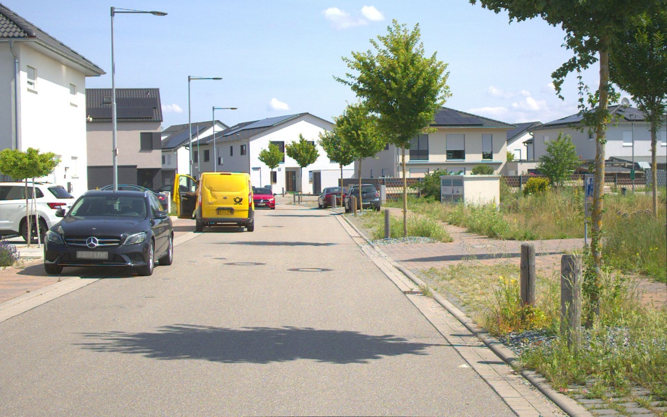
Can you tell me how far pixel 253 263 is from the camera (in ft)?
78.5

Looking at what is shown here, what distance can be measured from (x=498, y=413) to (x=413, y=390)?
0.96m

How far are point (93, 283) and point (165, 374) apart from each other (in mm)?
9421

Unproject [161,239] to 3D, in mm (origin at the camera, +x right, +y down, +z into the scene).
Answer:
(-2895, 600, 20318)

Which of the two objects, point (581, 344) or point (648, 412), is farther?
point (581, 344)

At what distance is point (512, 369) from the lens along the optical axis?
1004 cm

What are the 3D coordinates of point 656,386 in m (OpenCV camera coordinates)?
(2.37, 1.32, 8.68)

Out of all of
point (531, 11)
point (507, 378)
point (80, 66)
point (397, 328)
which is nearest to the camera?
point (507, 378)

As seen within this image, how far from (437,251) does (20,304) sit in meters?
13.8

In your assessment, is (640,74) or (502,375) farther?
(640,74)

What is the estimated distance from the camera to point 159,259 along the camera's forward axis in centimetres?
2035

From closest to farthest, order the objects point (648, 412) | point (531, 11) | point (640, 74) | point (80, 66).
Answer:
point (648, 412) → point (531, 11) → point (640, 74) → point (80, 66)

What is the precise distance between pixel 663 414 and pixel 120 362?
15.6ft

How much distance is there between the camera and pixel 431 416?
7930 mm

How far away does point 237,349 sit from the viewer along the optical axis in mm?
11205

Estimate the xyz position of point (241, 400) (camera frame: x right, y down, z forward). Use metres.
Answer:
(-0.64, 1.39, 8.49)

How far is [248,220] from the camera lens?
39.6 m

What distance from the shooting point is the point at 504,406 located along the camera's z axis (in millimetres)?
8376

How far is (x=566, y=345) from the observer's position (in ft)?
31.1

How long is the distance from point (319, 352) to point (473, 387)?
2.26 m

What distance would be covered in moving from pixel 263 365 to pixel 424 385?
5.53 ft

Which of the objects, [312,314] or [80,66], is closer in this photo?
[312,314]

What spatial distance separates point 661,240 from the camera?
63.0 feet
